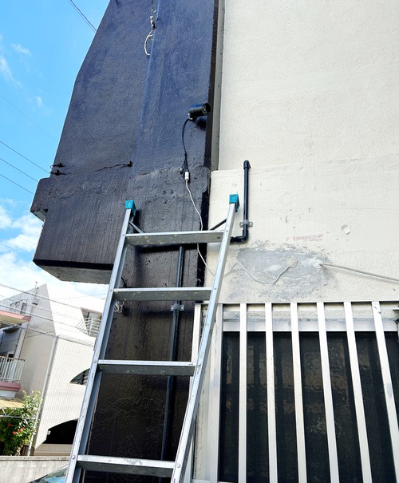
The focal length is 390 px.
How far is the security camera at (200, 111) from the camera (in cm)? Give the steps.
Endpoints: (188, 115), (210, 106)
True size ≈ 18.5 cm
Apparent size = √((210 − 188)² + (115 − 106)²) = 24 px
Distance from the camera = focal length × true size / apparent size = 390 × 18.5 / 24 = 300.6 cm
